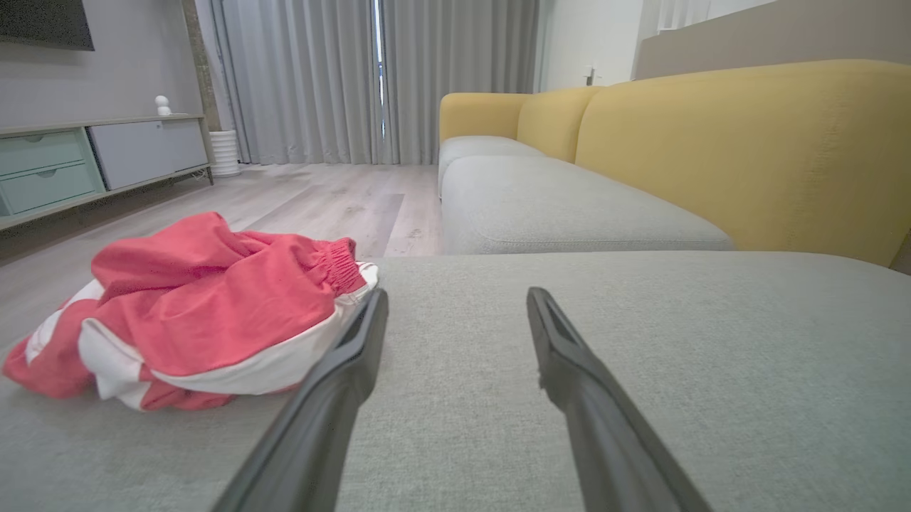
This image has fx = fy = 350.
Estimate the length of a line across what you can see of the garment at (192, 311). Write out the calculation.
Real size ≈ 14.2 cm
Edge pixels: (178, 408), (207, 212)
Apparent size = √((207 − 178)² + (408 − 212)²) = 198 px
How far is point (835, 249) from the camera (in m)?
0.64
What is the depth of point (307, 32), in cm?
311.9
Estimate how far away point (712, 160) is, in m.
0.81
